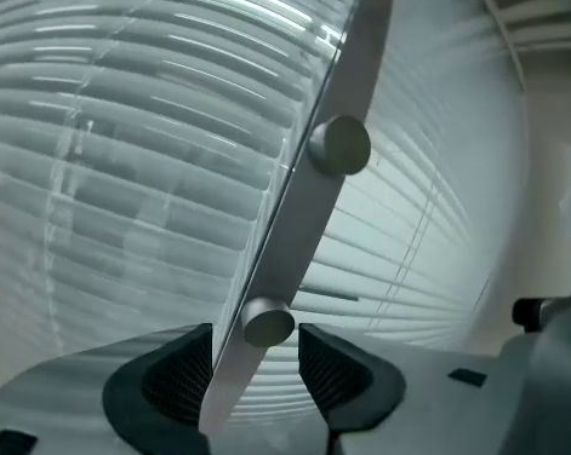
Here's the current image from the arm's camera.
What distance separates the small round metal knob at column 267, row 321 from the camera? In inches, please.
Its depth is about 3.5 in.
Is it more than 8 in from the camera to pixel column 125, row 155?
No.
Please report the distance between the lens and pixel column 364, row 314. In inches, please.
It's about 8.3 in away.
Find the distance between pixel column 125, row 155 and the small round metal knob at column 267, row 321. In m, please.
approx 0.131 m
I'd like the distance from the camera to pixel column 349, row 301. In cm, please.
It's 19.5 cm away.
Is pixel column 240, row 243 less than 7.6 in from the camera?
Yes.
